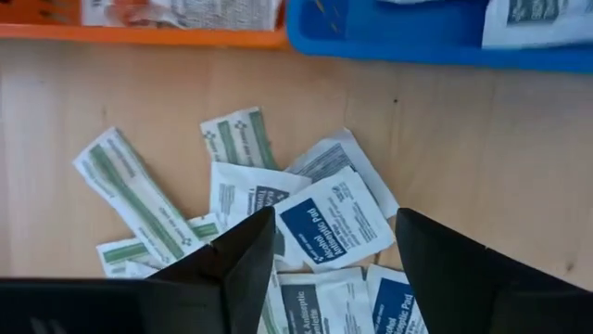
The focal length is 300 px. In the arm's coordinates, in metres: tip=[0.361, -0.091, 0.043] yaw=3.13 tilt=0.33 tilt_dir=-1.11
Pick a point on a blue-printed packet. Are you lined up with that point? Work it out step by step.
Blue-printed packet: at (332, 223)
Where the gripper would land: (332, 204)
Gap right in the picture ≈ 0.000 m
Gap up in the picture ≈ -0.009 m
Picture right, in the arm's axes = (cos(yaw), sin(yaw)) = (cos(3.13), sin(3.13)) = (-1.000, 0.012)
Picture up, in the arm's axes = (-sin(yaw), cos(yaw)) = (-0.012, -1.000)
Move = gap right × picture right + gap up × picture up = 0.000 × (-1.000, 0.012) + (-0.009) × (-0.012, -1.000) = (0.000, 0.009) m
New position = tip + move = (0.361, -0.091) + (0.000, 0.009) = (0.361, -0.082) m
Length of the move = √(0.000² + 0.009²) = 0.009 m
Lined up (within 0.02 m)? 0.009 < 0.02, so yes
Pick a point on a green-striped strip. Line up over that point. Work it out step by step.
Green-striped strip: at (125, 186)
Where the gripper would land: (332, 204)
Gap right in the picture ≈ -0.120 m
Gap up in the picture ≈ 0.008 m
Picture right, in the arm's axes = (cos(yaw), sin(yaw)) = (cos(3.13), sin(3.13)) = (-1.000, 0.012)
Picture up, in the arm's axes = (-sin(yaw), cos(yaw)) = (-0.012, -1.000)
Move = gap right × picture right + gap up × picture up = -0.120 × (-1.000, 0.012) + 0.008 × (-0.012, -1.000) = (0.120, -0.009) m
New position = tip + move = (0.361, -0.091) + (0.120, -0.009) = (0.481, -0.100) m
Length of the move = √(0.120² + (-0.009)²) = 0.120 m
Lined up before moving (within 0.02 m)? 0.120 ≥ 0.02, so no
